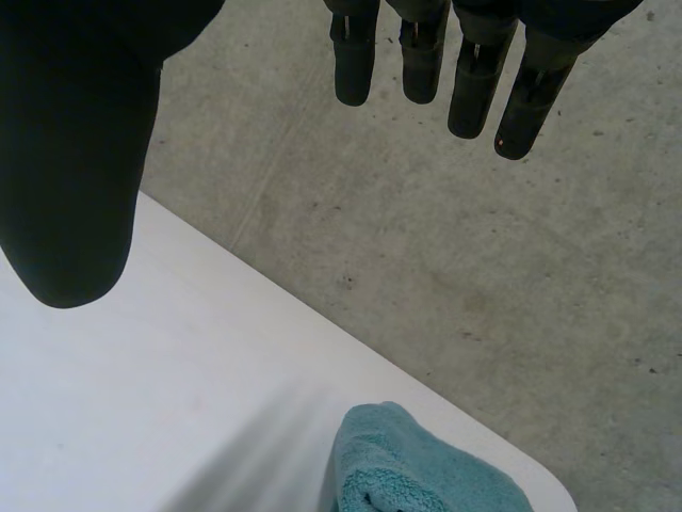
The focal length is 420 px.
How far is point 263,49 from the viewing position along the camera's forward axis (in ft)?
2.243

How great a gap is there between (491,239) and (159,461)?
0.510 metres

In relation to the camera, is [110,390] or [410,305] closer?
[110,390]

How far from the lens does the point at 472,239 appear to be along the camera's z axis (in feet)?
2.065

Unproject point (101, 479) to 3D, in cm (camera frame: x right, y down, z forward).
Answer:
(-15.2, 14.7, 26.9)

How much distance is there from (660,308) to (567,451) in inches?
9.82

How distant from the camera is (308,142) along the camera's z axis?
26.86 inches

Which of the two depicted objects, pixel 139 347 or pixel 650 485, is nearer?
pixel 139 347

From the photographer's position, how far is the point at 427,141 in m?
0.631

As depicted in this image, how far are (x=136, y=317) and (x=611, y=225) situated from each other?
61.4cm

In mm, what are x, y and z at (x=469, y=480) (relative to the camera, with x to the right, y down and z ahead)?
(118, 204, 373)

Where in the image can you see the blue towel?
[422,469]

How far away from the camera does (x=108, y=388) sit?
33.5 centimetres

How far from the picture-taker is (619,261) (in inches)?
22.79

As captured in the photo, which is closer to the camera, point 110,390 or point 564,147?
point 110,390

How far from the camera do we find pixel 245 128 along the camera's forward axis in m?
0.709

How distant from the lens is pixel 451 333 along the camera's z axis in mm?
655

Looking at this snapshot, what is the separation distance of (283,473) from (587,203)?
522 mm
